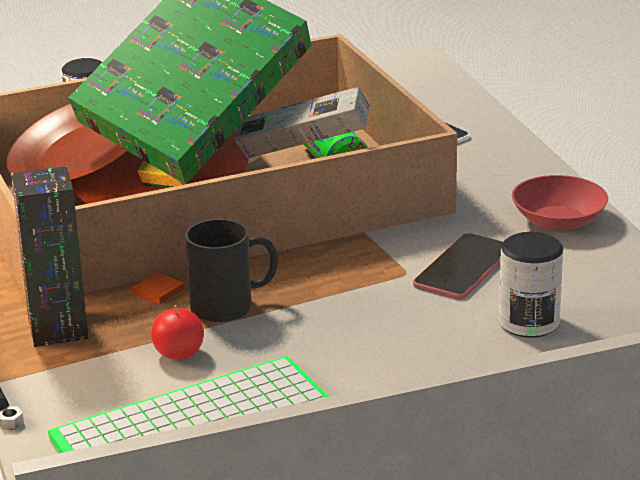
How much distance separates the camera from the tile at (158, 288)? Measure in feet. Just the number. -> 7.2
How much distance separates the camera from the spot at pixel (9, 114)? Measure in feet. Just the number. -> 8.1
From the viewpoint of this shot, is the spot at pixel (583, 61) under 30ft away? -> Yes.
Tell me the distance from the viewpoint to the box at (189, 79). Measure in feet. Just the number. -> 7.6
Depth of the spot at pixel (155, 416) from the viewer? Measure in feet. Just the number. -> 6.3
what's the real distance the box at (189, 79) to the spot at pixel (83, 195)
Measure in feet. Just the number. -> 0.7
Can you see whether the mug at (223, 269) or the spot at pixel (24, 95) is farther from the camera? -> spot at pixel (24, 95)
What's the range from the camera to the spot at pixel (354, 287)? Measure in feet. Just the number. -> 7.2
